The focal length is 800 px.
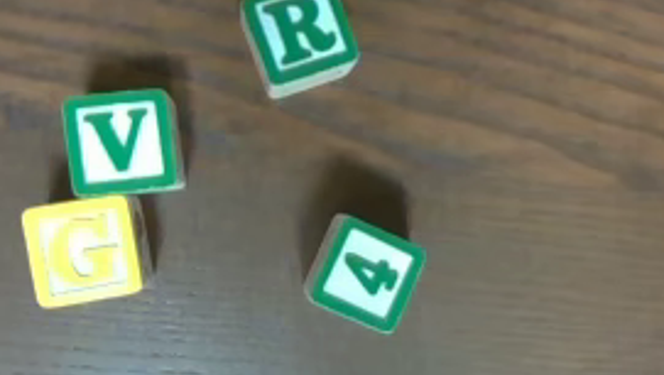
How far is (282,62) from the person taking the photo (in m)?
0.26

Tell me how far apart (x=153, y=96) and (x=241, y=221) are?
56mm

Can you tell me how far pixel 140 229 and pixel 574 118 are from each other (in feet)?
0.53

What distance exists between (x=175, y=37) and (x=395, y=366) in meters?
0.14

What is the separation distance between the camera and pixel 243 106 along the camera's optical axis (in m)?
0.29

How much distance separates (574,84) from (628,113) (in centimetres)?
2.5

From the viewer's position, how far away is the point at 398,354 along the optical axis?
0.29m

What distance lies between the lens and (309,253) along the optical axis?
0.29 meters

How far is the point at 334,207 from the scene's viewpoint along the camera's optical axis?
0.945 feet

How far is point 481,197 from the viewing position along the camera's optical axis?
0.961ft

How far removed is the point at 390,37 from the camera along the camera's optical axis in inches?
11.45

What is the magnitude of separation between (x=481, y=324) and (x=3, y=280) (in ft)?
0.54

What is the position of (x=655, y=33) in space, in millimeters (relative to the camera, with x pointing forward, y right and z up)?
(300, 127, 61)

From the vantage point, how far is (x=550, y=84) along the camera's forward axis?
296 millimetres

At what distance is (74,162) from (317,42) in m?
0.08

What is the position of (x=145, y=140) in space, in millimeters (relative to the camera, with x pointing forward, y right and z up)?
(252, -55, 14)

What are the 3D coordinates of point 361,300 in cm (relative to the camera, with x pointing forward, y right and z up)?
(25.8, 1.0, -3.6)

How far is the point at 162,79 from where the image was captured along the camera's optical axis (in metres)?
0.28

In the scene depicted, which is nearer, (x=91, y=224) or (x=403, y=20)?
(x=91, y=224)

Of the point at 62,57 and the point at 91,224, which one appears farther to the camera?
the point at 62,57
